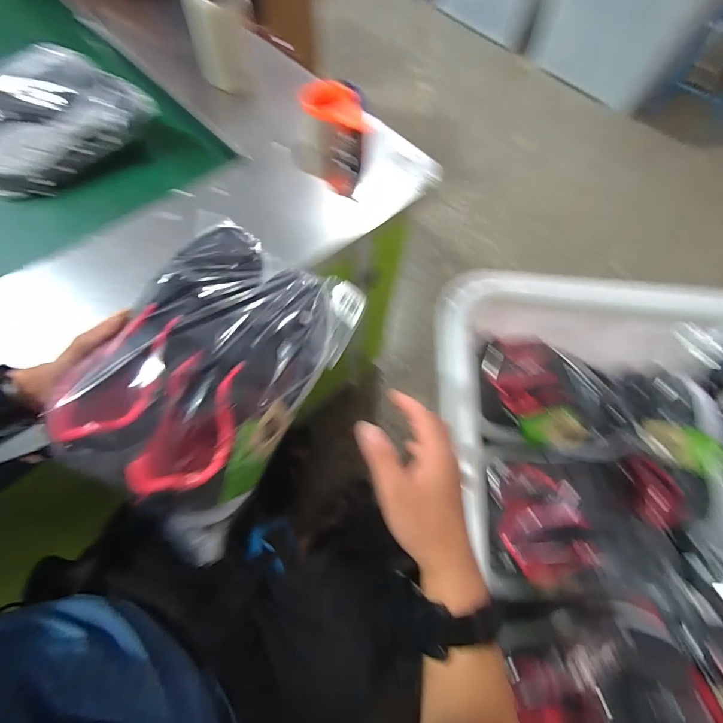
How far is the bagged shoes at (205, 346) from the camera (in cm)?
35.3
